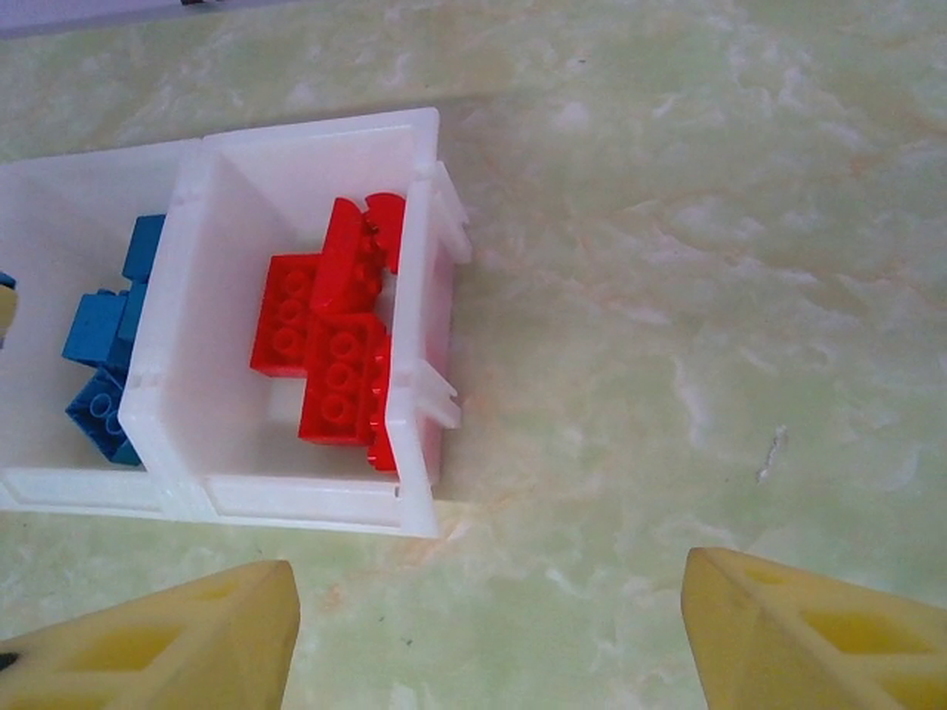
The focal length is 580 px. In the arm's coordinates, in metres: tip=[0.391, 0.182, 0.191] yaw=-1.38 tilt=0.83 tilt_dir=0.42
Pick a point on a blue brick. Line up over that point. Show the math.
Blue brick: pixel (93, 410)
Going straight down, the gripper lands at: (586, 576)
Gap right in the picture: about -0.256 m
Gap up in the picture: about 0.088 m
Picture right, in the arm's axes = (cos(yaw), sin(yaw)) = (cos(-1.38), sin(-1.38)) = (0.190, -0.982)
Picture up, in the arm's axes = (-sin(yaw), cos(yaw)) = (0.982, 0.190)
Move = gap right * picture right + gap up * picture up = -0.256 * (0.190, -0.982) + 0.088 * (0.982, 0.190) = (0.038, 0.268) m
New position = tip + move = (0.391, 0.182) + (0.038, 0.268) = (0.429, 0.450) m
Length of the move = sqrt(0.038^2 + 0.268^2) = 0.271 m
Already lined up (within 0.02 m)? 0.271 >= 0.02, so no
